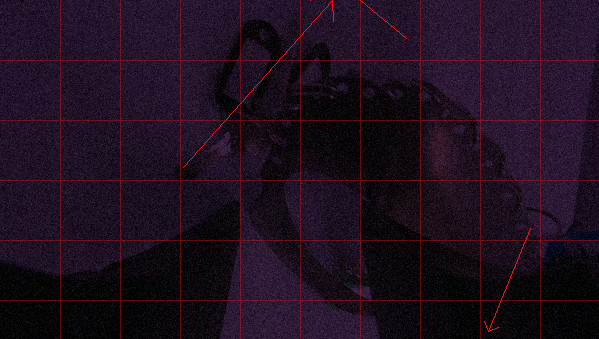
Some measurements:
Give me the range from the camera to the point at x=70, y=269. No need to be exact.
It's 12 cm away.

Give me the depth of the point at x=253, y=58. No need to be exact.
The depth is 15 cm.

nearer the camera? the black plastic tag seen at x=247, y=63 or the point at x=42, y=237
It's the point at x=42, y=237.

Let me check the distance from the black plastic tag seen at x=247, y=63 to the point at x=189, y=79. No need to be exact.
Estimated: 3 cm.

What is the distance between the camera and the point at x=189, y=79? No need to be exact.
It's 13 cm away.

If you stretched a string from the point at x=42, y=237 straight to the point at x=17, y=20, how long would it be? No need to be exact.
They're about 7 cm apart.

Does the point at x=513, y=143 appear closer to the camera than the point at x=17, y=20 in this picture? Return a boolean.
false

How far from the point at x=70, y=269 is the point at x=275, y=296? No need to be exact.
10 cm or so.

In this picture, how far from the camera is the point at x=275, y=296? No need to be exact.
It's 18 cm away.

